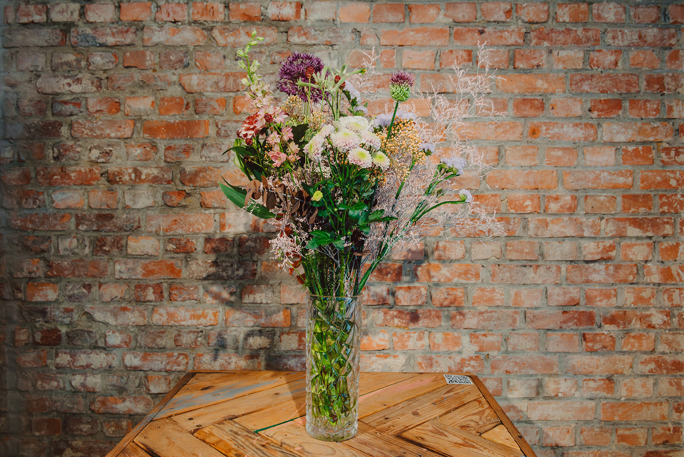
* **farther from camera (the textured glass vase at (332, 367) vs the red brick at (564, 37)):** The red brick.
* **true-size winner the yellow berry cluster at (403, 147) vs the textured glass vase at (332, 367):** The textured glass vase.
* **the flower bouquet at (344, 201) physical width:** 50.6 cm.
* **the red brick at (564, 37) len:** 22.7 cm.
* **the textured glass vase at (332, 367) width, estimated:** 9.8 cm.
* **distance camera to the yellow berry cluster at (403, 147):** 84.4 cm.
